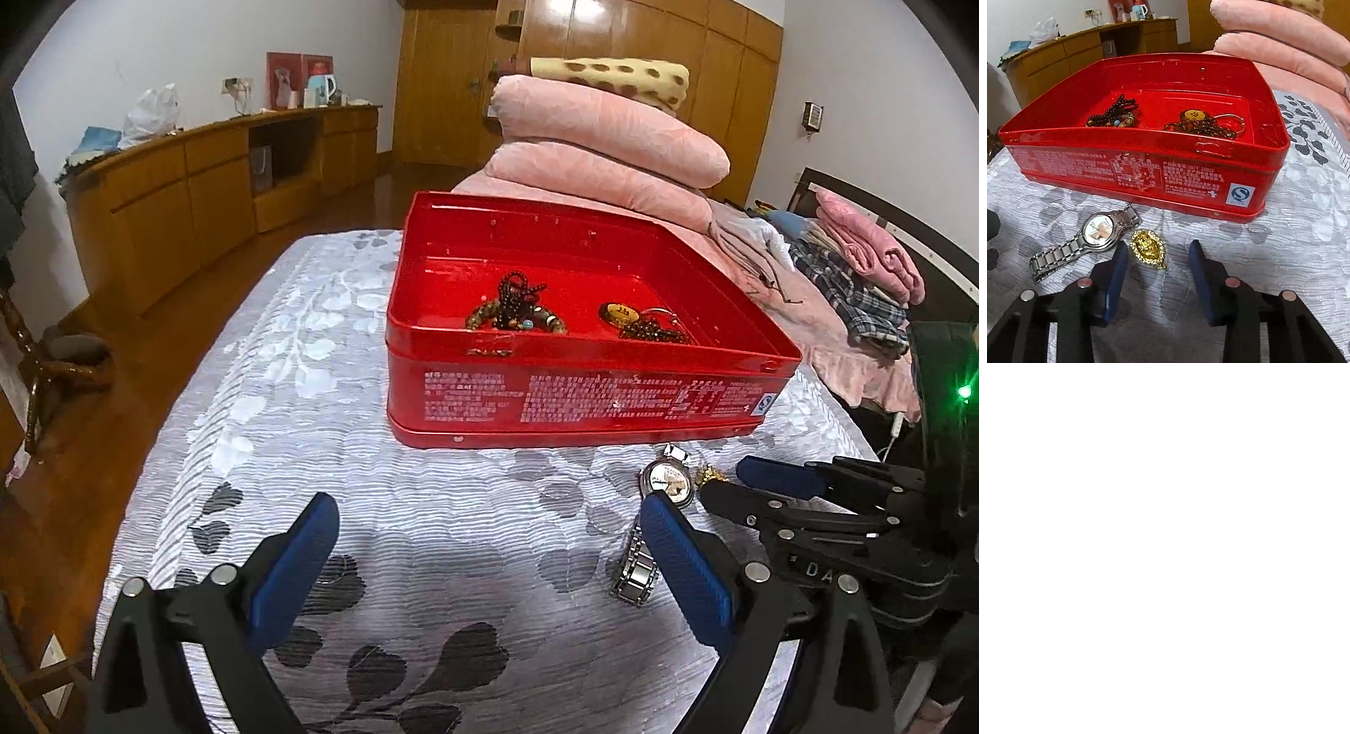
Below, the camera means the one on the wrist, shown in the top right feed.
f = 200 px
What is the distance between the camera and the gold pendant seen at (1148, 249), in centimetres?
12.3 centimetres

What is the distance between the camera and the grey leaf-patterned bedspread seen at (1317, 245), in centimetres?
10.9 centimetres

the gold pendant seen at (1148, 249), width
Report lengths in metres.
0.025 metres

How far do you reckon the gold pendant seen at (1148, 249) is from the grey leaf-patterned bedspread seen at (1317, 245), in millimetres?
128 millimetres

